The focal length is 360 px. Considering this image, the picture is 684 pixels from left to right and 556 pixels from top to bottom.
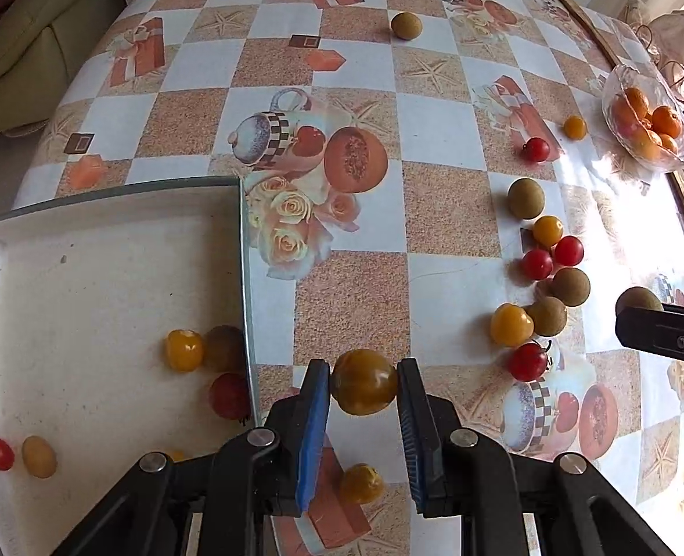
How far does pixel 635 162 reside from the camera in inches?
10.13

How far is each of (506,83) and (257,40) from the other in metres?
0.223

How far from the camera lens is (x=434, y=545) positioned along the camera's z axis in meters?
0.160

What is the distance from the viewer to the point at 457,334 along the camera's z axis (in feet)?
0.647

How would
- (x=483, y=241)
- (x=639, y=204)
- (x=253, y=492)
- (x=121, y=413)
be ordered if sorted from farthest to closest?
(x=639, y=204)
(x=483, y=241)
(x=121, y=413)
(x=253, y=492)

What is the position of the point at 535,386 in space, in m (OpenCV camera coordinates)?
(0.118, 0.068, 0.191)

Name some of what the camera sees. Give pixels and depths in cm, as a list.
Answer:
- tray (70, 287): 17.9 cm
- yellow tomato (363, 381): 11.1 cm

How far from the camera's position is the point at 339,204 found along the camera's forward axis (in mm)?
215

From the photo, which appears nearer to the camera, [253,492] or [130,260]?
[253,492]

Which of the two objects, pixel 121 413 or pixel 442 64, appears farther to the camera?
pixel 442 64

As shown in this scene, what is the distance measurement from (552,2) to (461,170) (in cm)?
41.7

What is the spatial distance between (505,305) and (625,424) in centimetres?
14.5

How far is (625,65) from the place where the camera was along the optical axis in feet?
0.778

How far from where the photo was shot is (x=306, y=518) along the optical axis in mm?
162

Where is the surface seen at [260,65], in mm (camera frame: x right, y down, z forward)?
(-68, -169, 247)

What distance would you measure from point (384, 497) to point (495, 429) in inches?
2.96

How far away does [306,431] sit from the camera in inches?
3.15

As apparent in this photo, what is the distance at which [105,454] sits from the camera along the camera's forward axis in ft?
0.506
